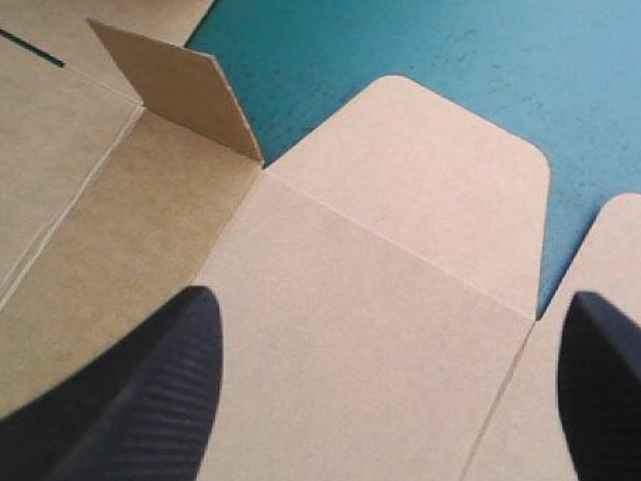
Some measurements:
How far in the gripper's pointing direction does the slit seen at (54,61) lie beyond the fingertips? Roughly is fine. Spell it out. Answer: thirty-five centimetres
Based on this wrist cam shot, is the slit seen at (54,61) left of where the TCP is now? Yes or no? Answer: yes
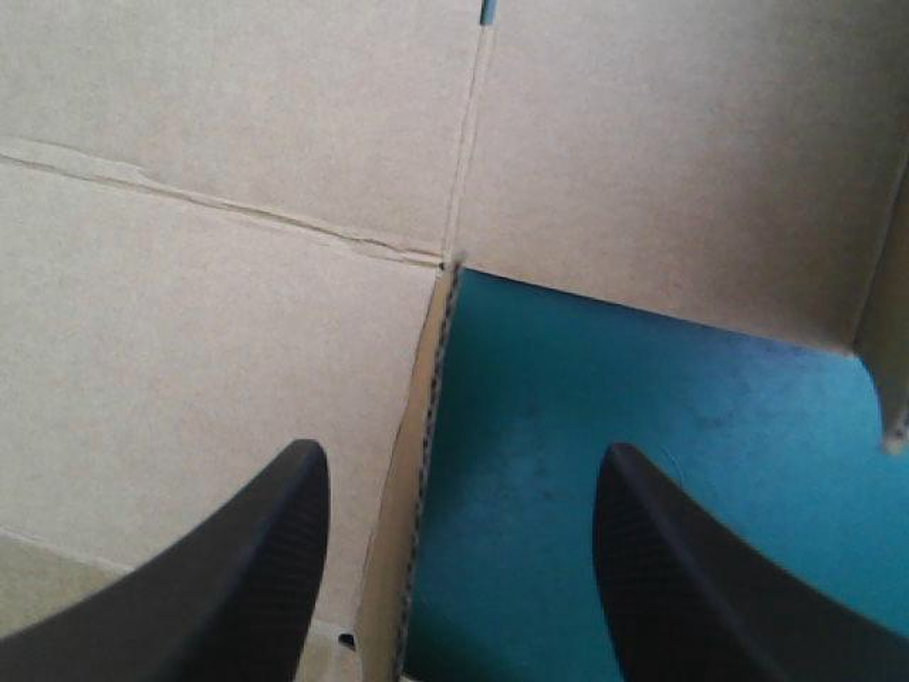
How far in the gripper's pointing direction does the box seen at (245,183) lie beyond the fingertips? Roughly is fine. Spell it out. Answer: nine centimetres
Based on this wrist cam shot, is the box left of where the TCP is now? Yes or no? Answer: yes
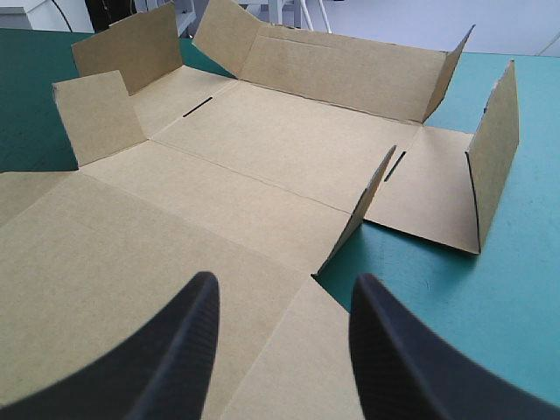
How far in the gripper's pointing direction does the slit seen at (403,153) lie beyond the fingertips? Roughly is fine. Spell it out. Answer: thirty-seven centimetres
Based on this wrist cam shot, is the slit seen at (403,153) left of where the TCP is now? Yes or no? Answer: no
